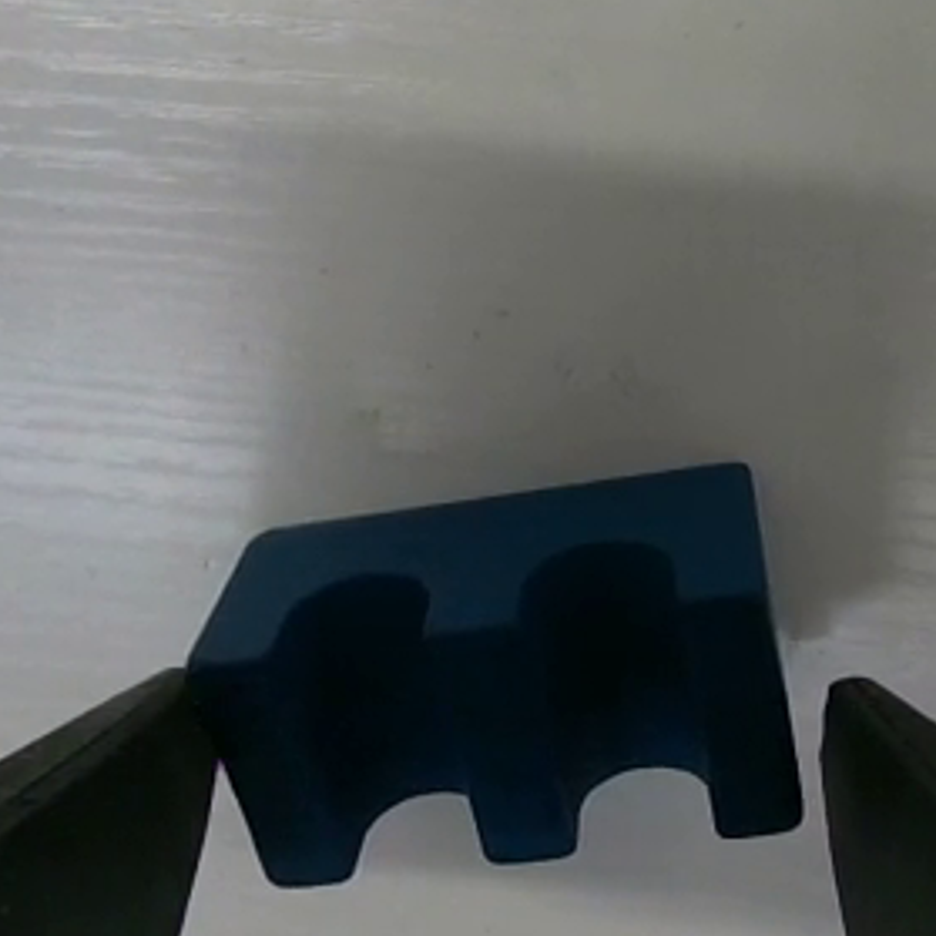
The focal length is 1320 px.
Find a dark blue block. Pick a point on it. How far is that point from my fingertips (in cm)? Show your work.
Where the fingertips would meet: pixel (511, 703), depth: about 14.9 cm
Dark blue block: pixel (528, 645), depth: about 13.1 cm
Ahead = object depth - fingertip depth = 13.1 - 14.9 = -1.8 cm
Right of the fingertips: about 0.2 cm
Down from the fingertips: about -0.8 cm
Distance = sqrt(ahead^2 + right^2 + down^2) = sqrt((-1.8)^2 + 0.2^2 + (-0.8)^2) = 2.0 cm
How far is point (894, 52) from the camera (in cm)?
12.6
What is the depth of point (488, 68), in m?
0.129
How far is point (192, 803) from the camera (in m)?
0.140
